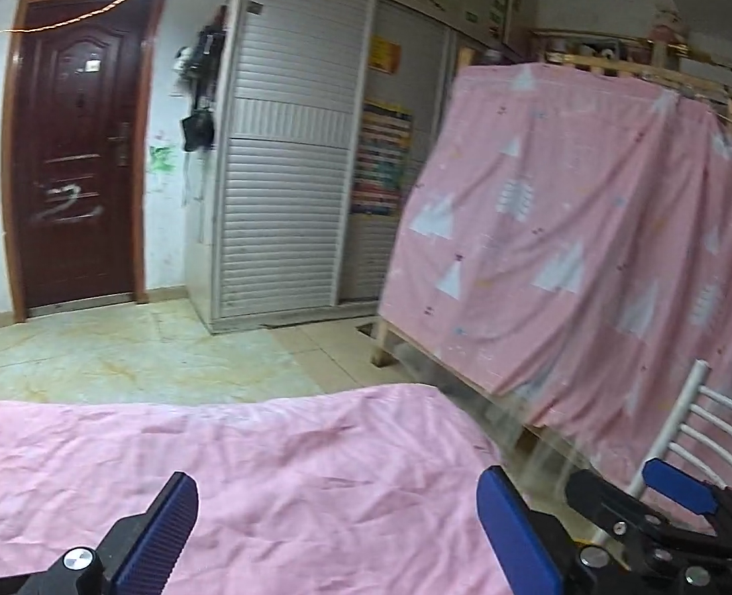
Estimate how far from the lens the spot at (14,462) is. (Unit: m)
0.210 m.

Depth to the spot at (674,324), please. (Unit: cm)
103.1 cm.

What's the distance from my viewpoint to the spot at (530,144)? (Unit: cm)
142.0 cm.

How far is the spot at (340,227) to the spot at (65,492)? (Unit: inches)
84.8 in.

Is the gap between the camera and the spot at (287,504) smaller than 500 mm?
Yes.

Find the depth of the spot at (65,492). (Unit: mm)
206 mm.

